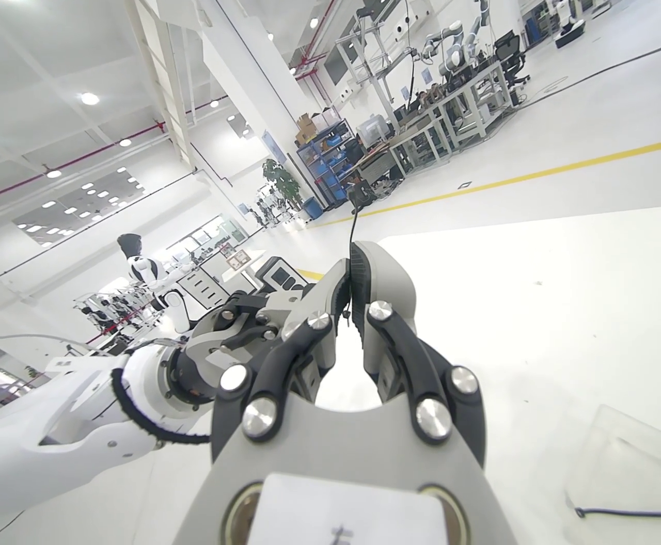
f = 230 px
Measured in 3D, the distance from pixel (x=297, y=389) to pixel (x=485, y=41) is 5.80 metres.
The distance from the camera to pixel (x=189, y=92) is 5.28 metres.
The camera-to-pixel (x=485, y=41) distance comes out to 3.91 metres.
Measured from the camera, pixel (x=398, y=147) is 4.26 metres away.
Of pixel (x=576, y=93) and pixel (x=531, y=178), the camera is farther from pixel (x=576, y=93).
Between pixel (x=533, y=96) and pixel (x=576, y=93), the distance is 1.00 metres.
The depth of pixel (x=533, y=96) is 3.63 metres.
